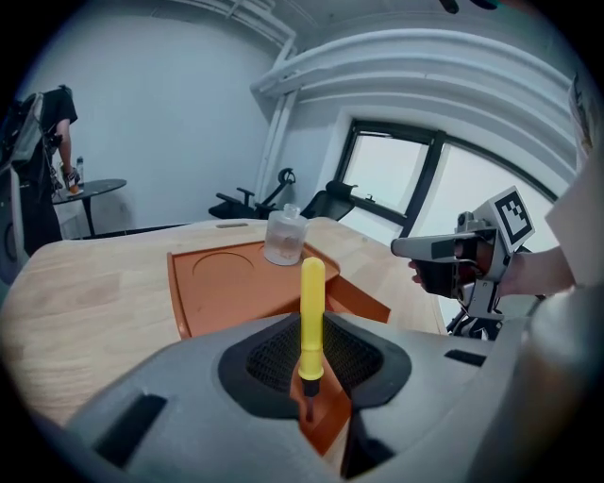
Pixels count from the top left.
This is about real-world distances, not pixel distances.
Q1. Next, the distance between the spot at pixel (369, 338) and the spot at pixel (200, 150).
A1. Looks like 2.1 meters.

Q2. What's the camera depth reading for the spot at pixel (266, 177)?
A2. Roughly 1.6 meters.

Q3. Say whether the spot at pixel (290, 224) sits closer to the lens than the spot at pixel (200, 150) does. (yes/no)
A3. yes

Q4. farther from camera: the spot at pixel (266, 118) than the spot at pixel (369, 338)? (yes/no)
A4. yes

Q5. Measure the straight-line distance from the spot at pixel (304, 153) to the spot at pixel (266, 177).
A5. I'd say 0.5 meters.

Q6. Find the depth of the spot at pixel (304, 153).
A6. About 1.4 meters.

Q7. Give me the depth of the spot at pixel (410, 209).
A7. 1.1 meters or so.

